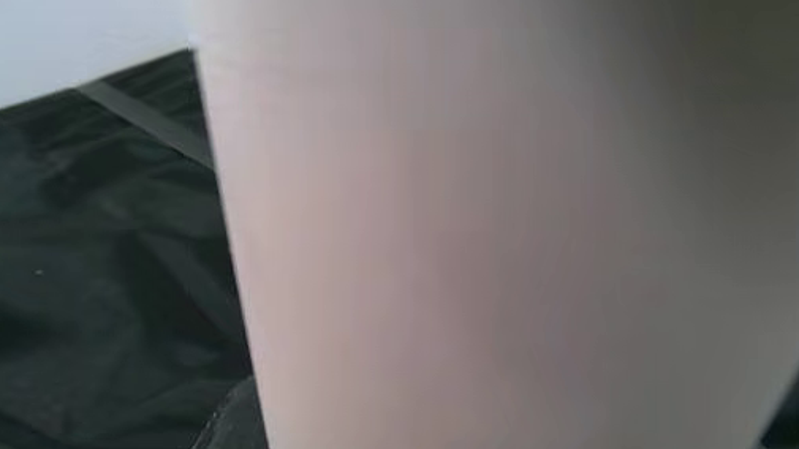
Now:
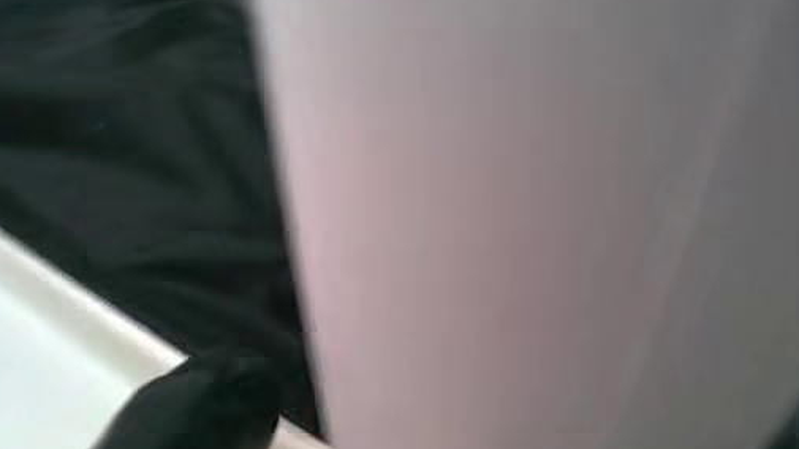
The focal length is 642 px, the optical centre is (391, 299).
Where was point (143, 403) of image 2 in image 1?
on the gripper
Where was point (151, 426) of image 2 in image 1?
on the gripper
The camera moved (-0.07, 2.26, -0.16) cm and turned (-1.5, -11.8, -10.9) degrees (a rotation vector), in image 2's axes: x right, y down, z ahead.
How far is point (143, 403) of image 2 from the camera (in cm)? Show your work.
Match in image 1: it moves with the camera, so can't triangulate
Estimated depth ≈ 7.3 cm
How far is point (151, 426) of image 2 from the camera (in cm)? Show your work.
Match in image 1: it moves with the camera, so can't triangulate
Estimated depth ≈ 6.8 cm
